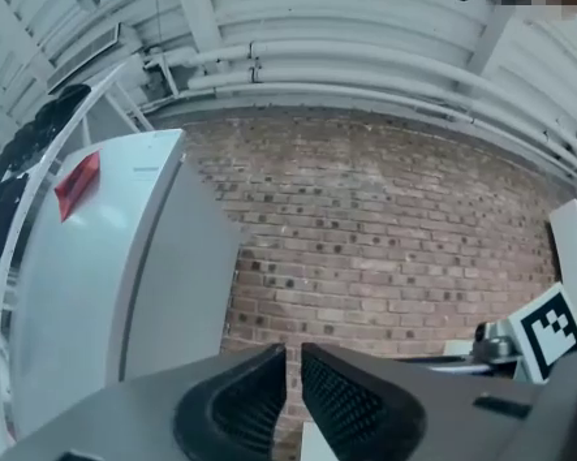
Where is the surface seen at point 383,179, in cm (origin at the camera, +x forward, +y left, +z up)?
(100.4, -51.9, 28.8)

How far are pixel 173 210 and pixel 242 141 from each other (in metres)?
0.943

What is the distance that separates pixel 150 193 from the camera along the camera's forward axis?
316 millimetres

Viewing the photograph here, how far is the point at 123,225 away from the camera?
292 mm

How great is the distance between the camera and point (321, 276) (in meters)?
0.831

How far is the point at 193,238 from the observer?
491 mm

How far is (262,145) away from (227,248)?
0.742 metres

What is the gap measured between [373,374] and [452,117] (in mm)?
1879

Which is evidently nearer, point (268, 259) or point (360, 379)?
point (360, 379)

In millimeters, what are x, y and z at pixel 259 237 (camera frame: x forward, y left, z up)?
(925, 136, -34)

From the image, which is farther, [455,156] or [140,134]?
[455,156]

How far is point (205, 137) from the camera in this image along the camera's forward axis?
124.5cm

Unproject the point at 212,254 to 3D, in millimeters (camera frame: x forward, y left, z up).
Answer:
(606, 244, -76)

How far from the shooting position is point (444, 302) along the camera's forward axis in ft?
2.402

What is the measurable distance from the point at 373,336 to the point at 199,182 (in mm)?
851

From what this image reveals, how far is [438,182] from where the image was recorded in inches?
38.45

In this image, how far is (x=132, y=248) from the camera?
281 mm

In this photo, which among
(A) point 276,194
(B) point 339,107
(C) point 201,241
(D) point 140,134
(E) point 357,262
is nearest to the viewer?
(D) point 140,134

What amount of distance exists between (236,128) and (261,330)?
1.247 meters

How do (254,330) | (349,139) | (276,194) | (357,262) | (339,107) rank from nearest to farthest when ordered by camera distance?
(254,330)
(357,262)
(276,194)
(349,139)
(339,107)

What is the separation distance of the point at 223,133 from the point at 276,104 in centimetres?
44.9

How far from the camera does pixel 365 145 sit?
1.107 m

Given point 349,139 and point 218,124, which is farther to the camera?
point 218,124
